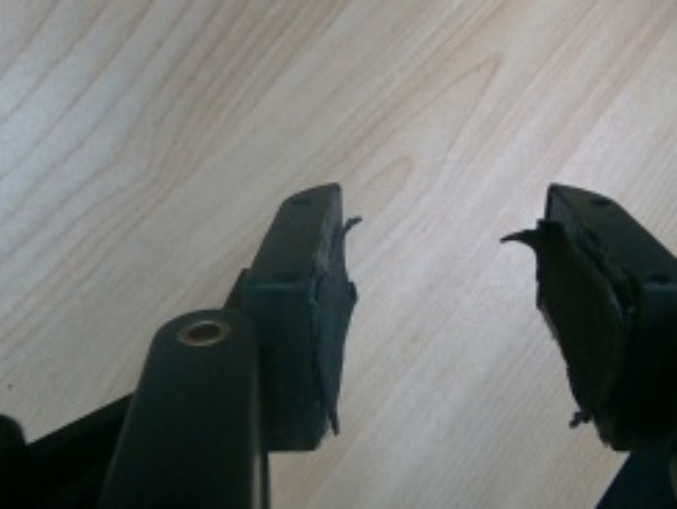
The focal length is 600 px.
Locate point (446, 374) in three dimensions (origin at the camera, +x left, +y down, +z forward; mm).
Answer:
(-36, 39, 195)

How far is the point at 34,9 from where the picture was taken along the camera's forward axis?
18.1cm

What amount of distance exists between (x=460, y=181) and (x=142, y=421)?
0.153m

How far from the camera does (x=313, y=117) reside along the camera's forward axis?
19.2 cm

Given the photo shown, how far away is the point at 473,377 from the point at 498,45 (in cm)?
11.4

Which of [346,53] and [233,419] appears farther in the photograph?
[346,53]

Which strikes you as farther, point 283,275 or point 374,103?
point 374,103

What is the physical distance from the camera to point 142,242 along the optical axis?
0.183 meters

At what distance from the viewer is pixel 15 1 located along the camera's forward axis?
181 mm

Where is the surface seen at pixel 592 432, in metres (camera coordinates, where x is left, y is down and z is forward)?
(-0.089, 0.062, 0.202)

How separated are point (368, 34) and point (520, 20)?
56 millimetres

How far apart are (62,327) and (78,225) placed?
1.16 inches

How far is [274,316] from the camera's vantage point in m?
0.082

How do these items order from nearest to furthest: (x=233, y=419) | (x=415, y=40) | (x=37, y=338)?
(x=233, y=419)
(x=37, y=338)
(x=415, y=40)

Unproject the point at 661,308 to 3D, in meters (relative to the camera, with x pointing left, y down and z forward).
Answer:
(-0.041, 0.007, 0.073)

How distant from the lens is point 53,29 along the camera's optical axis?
7.16 inches

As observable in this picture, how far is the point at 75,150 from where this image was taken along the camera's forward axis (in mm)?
181

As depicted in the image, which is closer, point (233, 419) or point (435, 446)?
point (233, 419)

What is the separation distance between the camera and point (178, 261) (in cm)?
18.4

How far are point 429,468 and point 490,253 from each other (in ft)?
0.240

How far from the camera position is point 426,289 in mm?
195

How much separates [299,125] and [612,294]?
0.131 metres

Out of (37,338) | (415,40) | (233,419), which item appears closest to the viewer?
(233,419)
